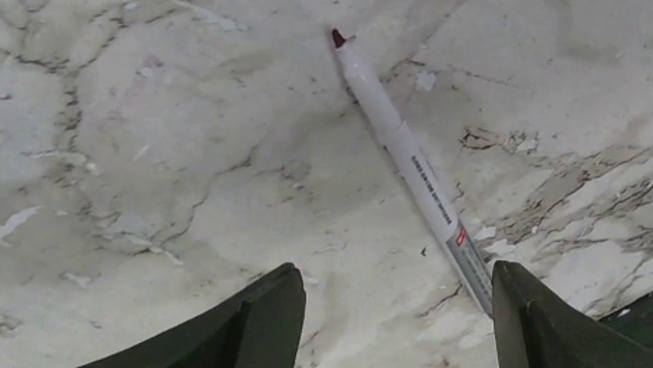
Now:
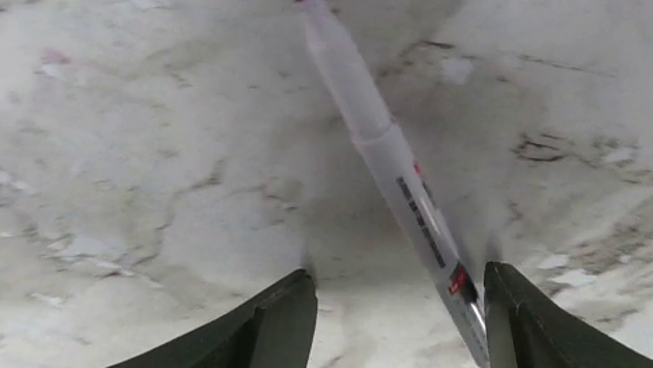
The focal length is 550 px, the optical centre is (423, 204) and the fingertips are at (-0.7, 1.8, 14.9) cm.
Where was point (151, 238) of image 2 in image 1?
[185, 215]
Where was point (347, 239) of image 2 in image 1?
[338, 215]
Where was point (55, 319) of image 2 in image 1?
[77, 301]
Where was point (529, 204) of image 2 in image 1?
[469, 184]
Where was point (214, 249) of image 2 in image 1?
[233, 226]
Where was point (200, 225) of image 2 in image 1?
[227, 203]
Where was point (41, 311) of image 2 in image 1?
[67, 292]
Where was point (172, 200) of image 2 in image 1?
[211, 180]
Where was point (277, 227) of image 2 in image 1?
[287, 204]
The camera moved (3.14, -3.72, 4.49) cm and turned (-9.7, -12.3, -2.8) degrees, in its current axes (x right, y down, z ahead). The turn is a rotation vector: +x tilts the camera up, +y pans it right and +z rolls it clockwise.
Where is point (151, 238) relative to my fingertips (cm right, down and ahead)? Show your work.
In image 1: (185, 215)
Lens distortion: small
With the camera's turn undone = (185, 215) rotated by (9.7, 12.3, 2.8) degrees = (315, 115)
Shift in x = 315 - 151 = 164 px
Pixels from centre = 315 - 423 = -108 px
Depth = (focal length * move right - pixels from centre * move ahead) / shift = (550 * 3.14 - (-108) * 4.49) / 164 = (1727 - (-484.92)) / 164 = 2211.92 / 164 = 13.5 cm
Right of the camera = (x - centre x) * depth / focal length = (151 - 423) * 13.5 / 550 = -6.7 cm
Down from the camera = (y - centre y) * depth / focal length = (238 - 204) * 13.5 / 550 = 0.8 cm
Offset = (right, down, depth) - fingertips = (-6.7, 0.8, 13.5) - (-0.7, 1.8, 14.9) = (-6.0, -1.0, -1.4) cm
Between the fingers? no
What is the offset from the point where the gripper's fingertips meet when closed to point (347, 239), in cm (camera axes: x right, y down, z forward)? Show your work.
In image 1: (338, 215)
Lens distortion: small
With the camera's turn undone = (338, 215) rotated by (9.7, 12.3, 2.8) degrees = (459, 120)
Shift in y = 120 - 239 = -119 px
Pixels from centre = 120 - 204 = -84 px
Depth = (focal length * move down - pixels from centre * move ahead) / shift = (550 * (-3.72) - (-84) * 4.49) / (-119) = (-2046 - (-377.16)) / (-119) = -1668.84 / (-119) = 14.0 cm
Right of the camera = (x - centre x) * depth / focal length = (347 - 423) * 14.0 / 550 = -1.9 cm
Down from the camera = (y - centre y) * depth / focal length = (239 - 204) * 14.0 / 550 = 0.9 cm
Offset = (right, down, depth) - fingertips = (-1.9, 0.9, 14.0) - (-0.7, 1.8, 14.9) = (-1.2, -0.9, -0.9) cm
Between the fingers? maybe
